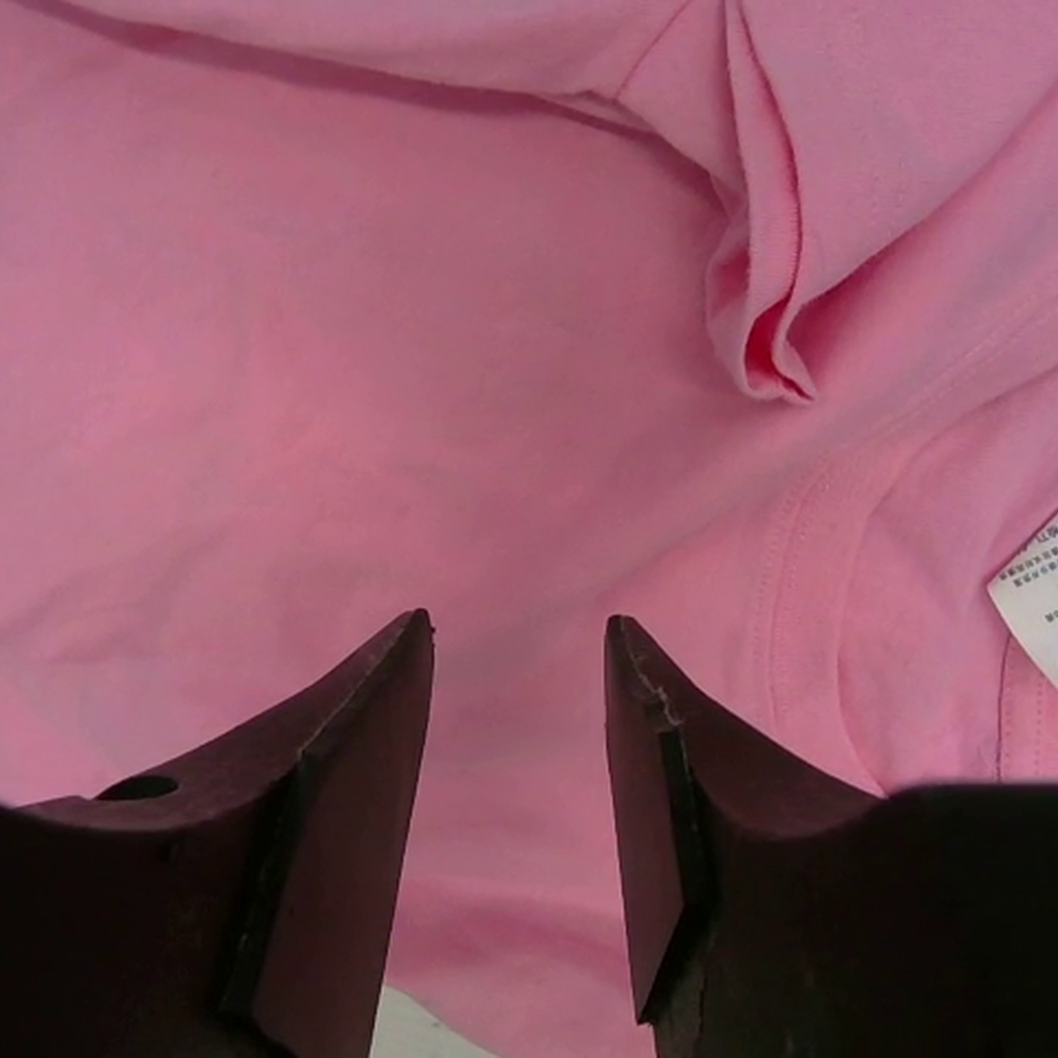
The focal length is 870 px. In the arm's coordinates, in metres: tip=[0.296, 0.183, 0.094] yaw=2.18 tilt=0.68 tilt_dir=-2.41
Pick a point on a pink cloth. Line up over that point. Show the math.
Pink cloth: pixel (254, 351)
Where the gripper would land: (558, 542)
Error right in the picture ~ -0.078 m
Error up in the picture ~ 0.049 m
Picture right, in the arm's axes = (cos(yaw), sin(yaw)) = (cos(2.18), sin(2.18)) = (-0.572, 0.820)
Picture up, in the arm's axes = (-sin(yaw), cos(yaw)) = (-0.820, -0.572)
Move = error right * picture right + error up * picture up = -0.078 * (-0.572, 0.820) + 0.049 * (-0.820, -0.572) = (0.004, -0.092) m
Target = tip + move = (0.296, 0.183) + (0.004, -0.092) = (0.300, 0.091) m
Length of the move = sqrt(0.004**2 + (-0.092)**2) = 0.092 m
Lined up to begin with (within 0.02 m)? 0.092 >= 0.02, so no
